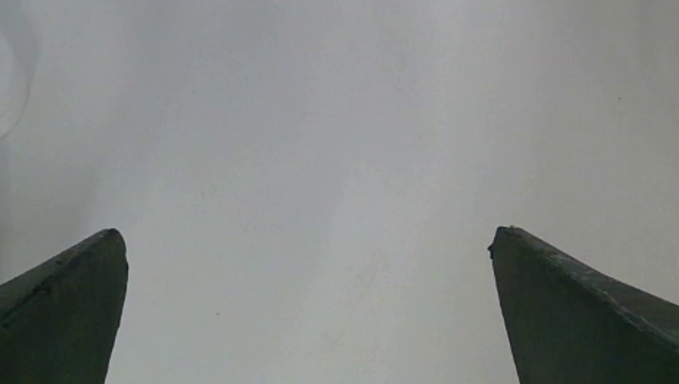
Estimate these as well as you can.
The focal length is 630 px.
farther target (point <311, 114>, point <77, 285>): point <311, 114>
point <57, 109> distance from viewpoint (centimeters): 27.6
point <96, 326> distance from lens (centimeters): 12.7
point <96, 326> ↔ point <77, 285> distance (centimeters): 1.5
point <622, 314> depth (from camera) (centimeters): 9.2
